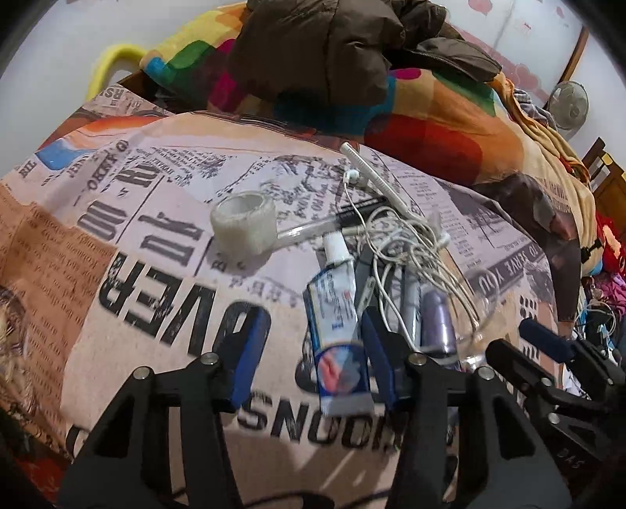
From where the picture was taken, the surface at x=241, y=334 is about 9.3 cm away.
From the surface at x=346, y=336 to the blue-white squeezed tube at x=338, y=333 it is 0.5 cm.
Measured from the camera, the blue-white squeezed tube at x=338, y=333 is 12.2 cm away.
The actual distance between the surface at x=277, y=322 and the surface at x=241, y=334 is close to 3.7 cm.
Along the camera's viewing axis, the surface at x=346, y=336 is 12.0 cm out.
Between the surface at x=443, y=340 and the surface at x=340, y=221, the nearer to the camera turns out to be the surface at x=443, y=340.
